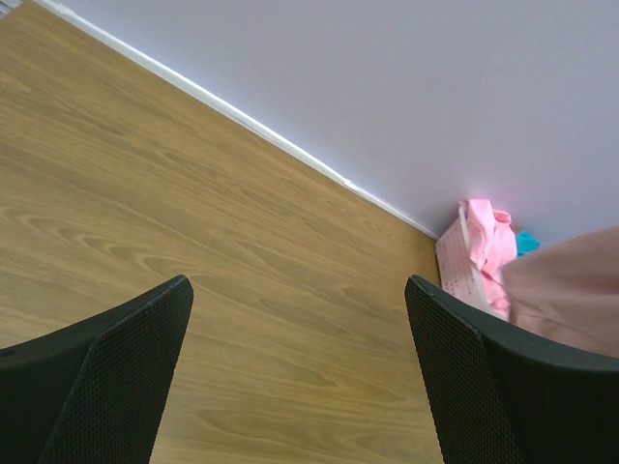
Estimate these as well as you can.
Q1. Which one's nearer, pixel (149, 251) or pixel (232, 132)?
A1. Pixel (149, 251)

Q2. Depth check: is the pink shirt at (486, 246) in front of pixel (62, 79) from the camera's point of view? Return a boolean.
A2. False

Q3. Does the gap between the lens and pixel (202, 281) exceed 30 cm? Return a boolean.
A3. True

